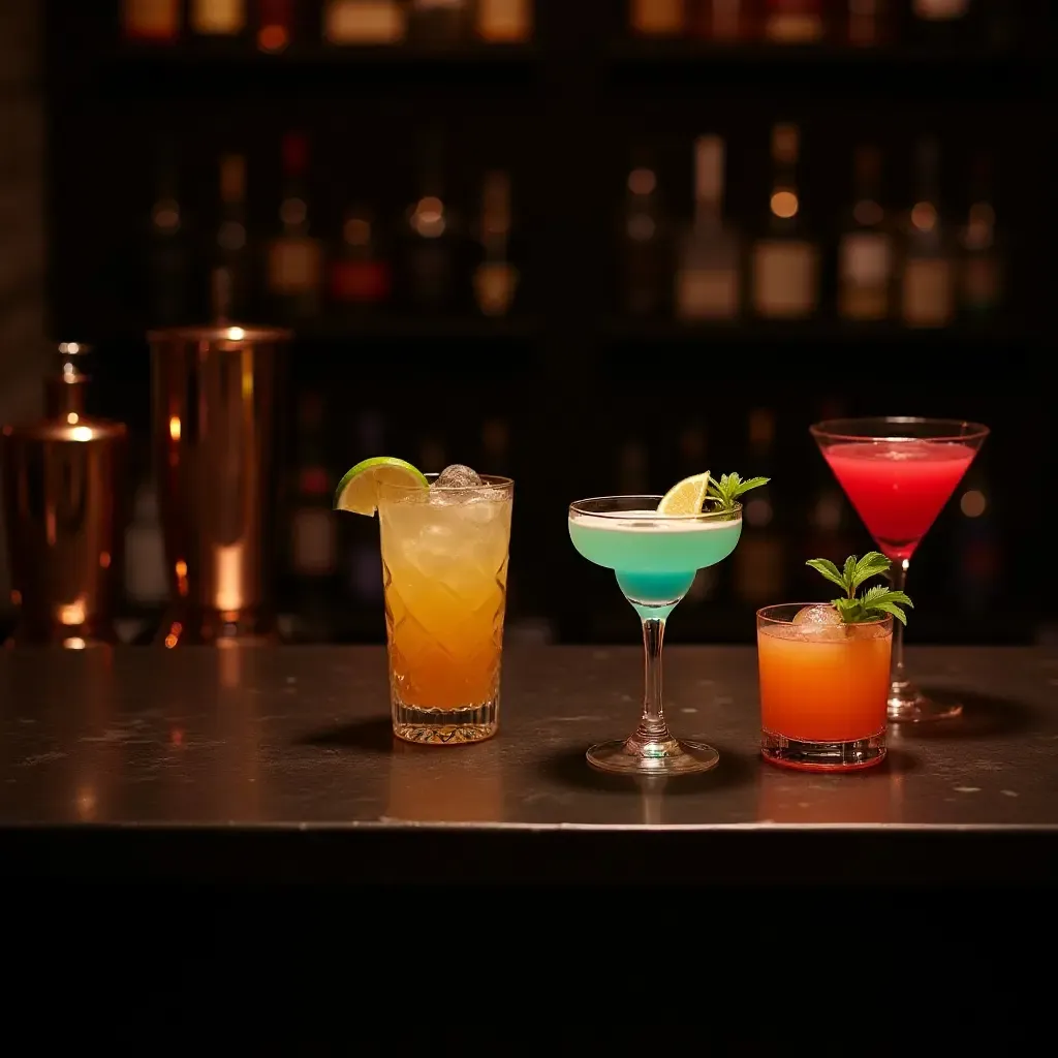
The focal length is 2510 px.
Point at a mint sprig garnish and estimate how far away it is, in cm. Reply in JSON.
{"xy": [871, 596], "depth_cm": 145.6}
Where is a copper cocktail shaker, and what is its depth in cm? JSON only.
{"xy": [218, 478], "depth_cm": 186.4}
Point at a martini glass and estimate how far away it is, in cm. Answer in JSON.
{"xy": [899, 505], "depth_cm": 165.2}
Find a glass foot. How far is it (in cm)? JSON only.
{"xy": [653, 757], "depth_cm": 146.0}
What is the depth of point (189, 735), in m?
1.519
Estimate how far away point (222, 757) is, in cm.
147.1
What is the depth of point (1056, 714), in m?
1.573
